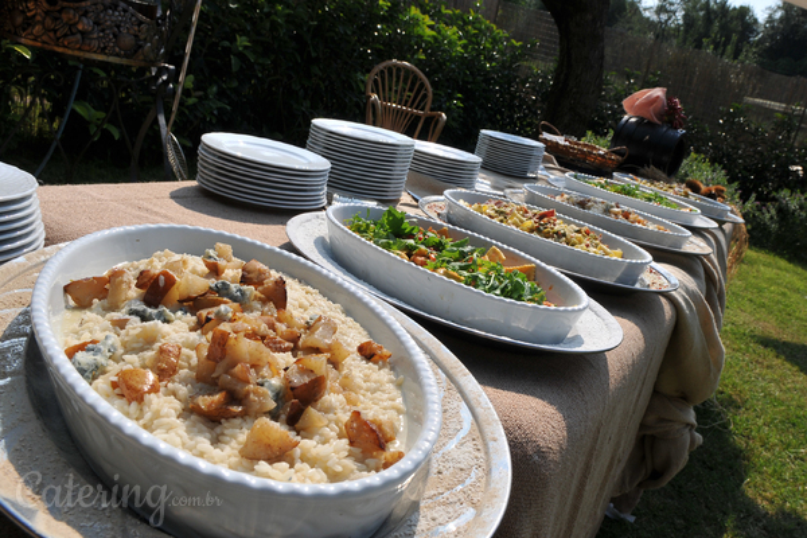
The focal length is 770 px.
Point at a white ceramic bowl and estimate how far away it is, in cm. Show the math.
Location: (457, 293)
Edges: (328, 240), (573, 323)
Size in pixels = √((573 - 328)² + (323 - 240)²) = 259 px
True size ≈ 33.6 cm
Distance = focal length · true size / size in pixels = 770 · 33.6 / 259 = 99.9 cm
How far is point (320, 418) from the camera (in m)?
0.695
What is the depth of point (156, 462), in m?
0.593
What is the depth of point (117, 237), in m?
0.858
